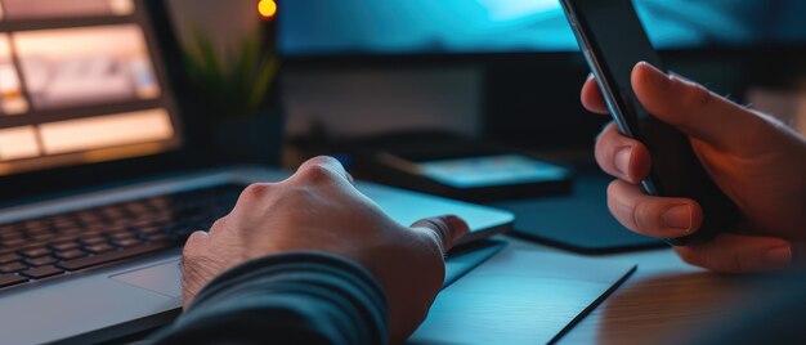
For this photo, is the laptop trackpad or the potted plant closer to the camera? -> The laptop trackpad.
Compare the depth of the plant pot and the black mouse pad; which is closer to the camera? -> The black mouse pad.
